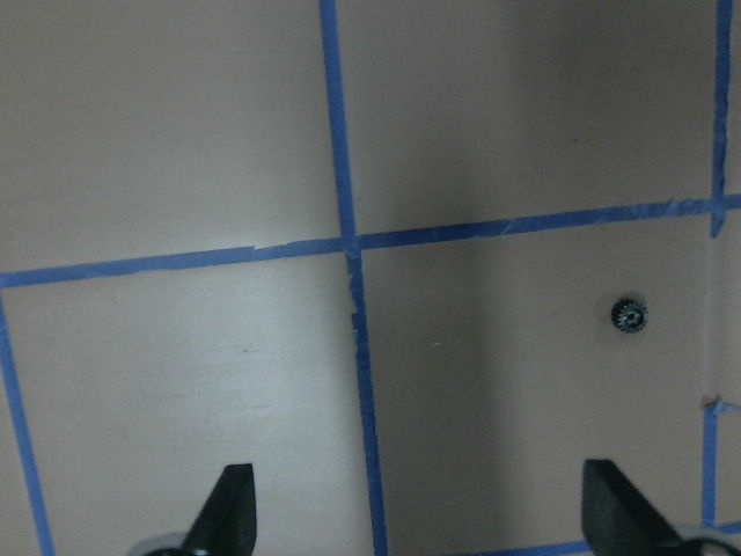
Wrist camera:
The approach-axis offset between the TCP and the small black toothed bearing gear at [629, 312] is 0.204 m.
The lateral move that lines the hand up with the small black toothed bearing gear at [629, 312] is 0.157 m to the right.
